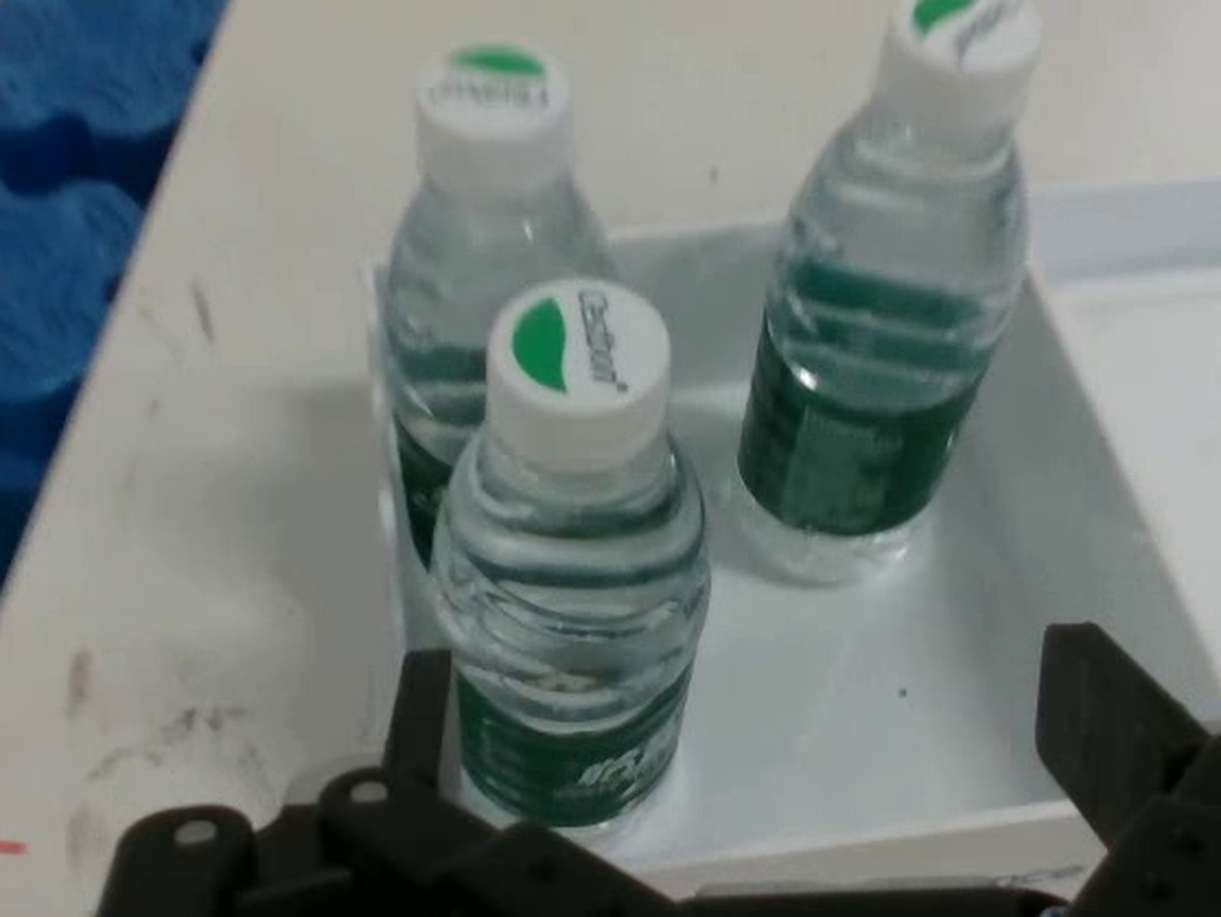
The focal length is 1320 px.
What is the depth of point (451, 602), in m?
0.28
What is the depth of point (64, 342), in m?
0.52
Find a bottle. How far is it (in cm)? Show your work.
Position in the image: (902, 252)
Opposite edges: (780, 253), (1010, 316)
Size in the image = √((1010 - 780)² + (316 - 253)²) = 238 px
Real size ≈ 5.8 cm
Depth = focal length · real size / size in the image = 1320 · 5.8 / 238 = 32.2 cm
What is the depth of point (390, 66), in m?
0.58
